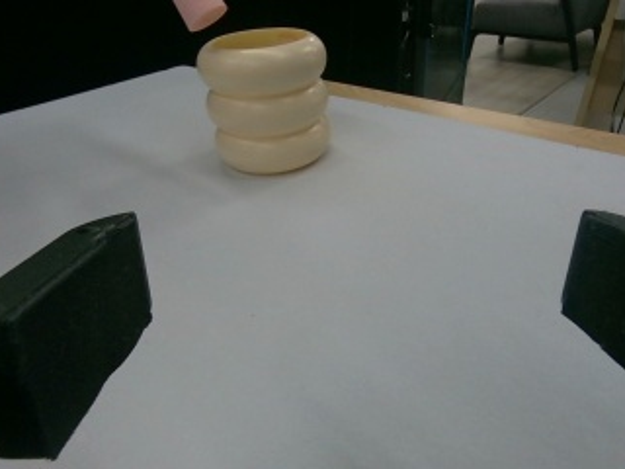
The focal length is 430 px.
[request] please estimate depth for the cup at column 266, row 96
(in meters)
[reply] I'd say 0.319 m.
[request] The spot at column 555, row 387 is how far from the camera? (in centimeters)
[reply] Its depth is about 17.5 cm.
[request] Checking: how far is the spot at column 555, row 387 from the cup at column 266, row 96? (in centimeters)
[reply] Straight line: 26.0 cm.
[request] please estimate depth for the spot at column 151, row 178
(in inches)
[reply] About 14.6 in.
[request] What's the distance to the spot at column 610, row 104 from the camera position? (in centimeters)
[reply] I'd say 129.0 cm.
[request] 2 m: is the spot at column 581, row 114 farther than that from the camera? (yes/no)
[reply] No.
